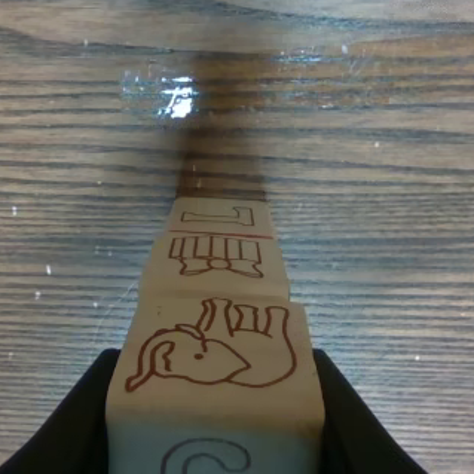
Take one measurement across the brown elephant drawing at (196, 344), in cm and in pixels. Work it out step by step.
Real size ≈ 2.5 cm
Opposite edges: (142, 346), (289, 341)
Apparent size = √((289 − 142)² + (346 − 341)²) = 147 px
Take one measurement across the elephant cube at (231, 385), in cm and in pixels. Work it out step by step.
Real size ≈ 3.2 cm
Opposite edges: (110, 385), (318, 385)
Apparent size = 318 − 110 = 208 px
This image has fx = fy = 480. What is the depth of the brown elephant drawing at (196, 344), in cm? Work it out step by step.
Distance from the camera = focal length × real size ÷ apparent size = 480 × 2.5 ÷ 147 = 8.2 cm
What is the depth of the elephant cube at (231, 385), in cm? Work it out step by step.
Distance from the camera = focal length × real size ÷ apparent size = 480 × 3.2 ÷ 208 = 7.4 cm
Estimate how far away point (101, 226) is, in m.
0.16
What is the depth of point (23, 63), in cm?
14.3
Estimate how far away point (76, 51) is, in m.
0.14
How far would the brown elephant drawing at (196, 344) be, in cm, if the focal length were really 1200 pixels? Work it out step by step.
Distance from the camera = focal length × real size ÷ apparent size = 1200 × 2.5 ÷ 147 = 20.4 cm
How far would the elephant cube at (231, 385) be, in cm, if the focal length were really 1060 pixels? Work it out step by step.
Distance from the camera = focal length × real size ÷ apparent size = 1060 × 3.2 ÷ 208 = 16.3 cm
